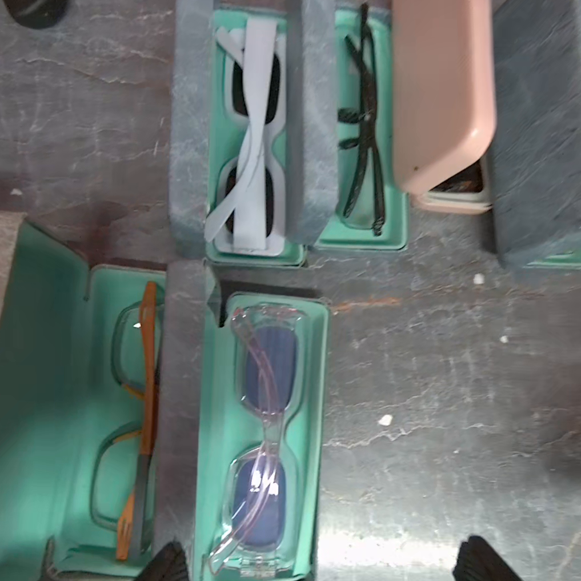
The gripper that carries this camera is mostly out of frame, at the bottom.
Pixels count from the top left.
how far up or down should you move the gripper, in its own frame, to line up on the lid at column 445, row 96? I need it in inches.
up 4.1 in
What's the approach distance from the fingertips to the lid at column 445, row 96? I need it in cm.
18.2 cm
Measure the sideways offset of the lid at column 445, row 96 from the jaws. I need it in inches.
right 2.6 in
